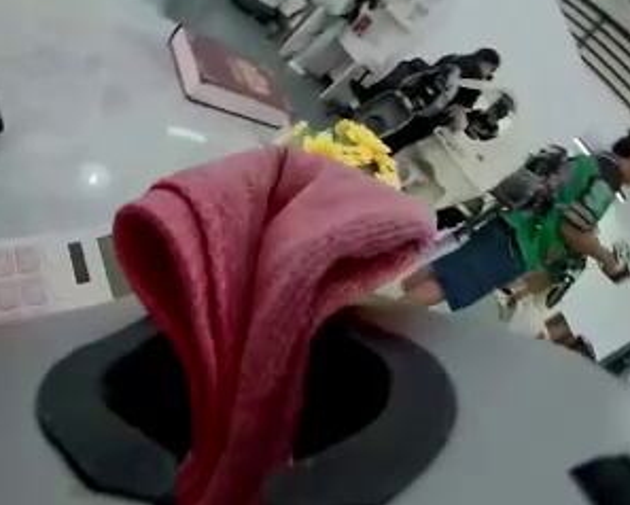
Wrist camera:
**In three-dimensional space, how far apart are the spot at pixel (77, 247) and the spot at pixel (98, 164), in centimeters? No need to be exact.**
about 11 centimeters

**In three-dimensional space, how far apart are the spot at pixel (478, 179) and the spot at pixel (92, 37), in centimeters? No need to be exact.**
about 332 centimeters

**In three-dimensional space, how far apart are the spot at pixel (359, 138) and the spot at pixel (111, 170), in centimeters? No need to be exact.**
about 30 centimeters

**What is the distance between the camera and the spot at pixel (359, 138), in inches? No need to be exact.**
about 16 inches

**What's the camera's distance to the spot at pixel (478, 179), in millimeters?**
about 2995 millimeters

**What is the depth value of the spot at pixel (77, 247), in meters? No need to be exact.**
about 0.20 meters

